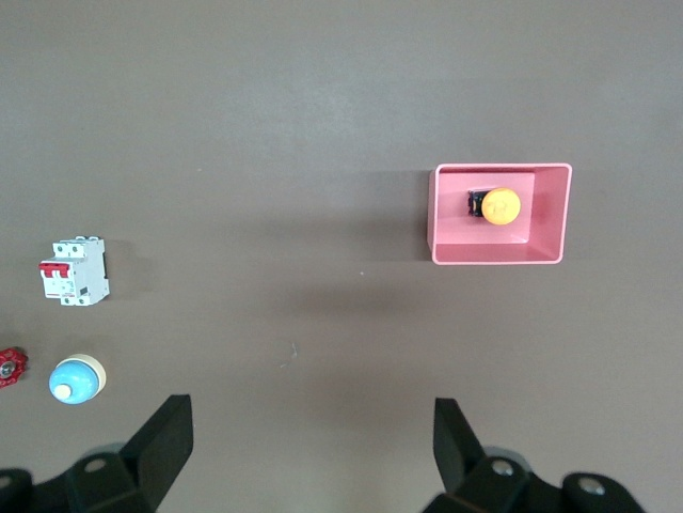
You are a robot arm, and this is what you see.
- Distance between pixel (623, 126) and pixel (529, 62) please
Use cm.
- Pixel (623, 126) and pixel (529, 62) sit about 13.9 cm from each other.
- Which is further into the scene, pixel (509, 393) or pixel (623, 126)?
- Of pixel (509, 393) and pixel (623, 126), the one with the larger depth is pixel (509, 393).
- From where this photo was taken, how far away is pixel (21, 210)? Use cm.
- Pixel (21, 210) appears at a camera distance of 51.5 cm.
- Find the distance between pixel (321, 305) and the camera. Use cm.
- Pixel (321, 305) lies at roughly 54.3 cm from the camera.
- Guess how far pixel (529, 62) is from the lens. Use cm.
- In this image, the depth of pixel (529, 62) is roughly 47.4 cm.
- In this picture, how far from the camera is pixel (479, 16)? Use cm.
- In this image, the depth of pixel (479, 16) is roughly 46.3 cm.
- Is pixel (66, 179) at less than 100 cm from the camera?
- Yes.
